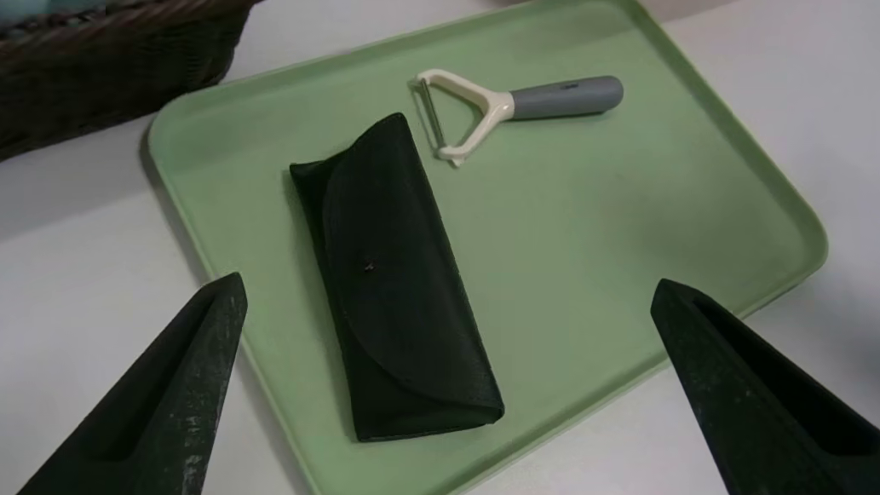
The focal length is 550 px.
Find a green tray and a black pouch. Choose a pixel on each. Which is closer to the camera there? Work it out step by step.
Green tray: pixel (626, 256), depth ≈ 34.4 cm
Black pouch: pixel (393, 281), depth ≈ 26.9 cm
Compare the depths: 26.9 < 34.4
Answer: black pouch
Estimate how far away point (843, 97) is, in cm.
44.7
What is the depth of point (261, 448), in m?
0.266
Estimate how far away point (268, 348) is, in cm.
28.1
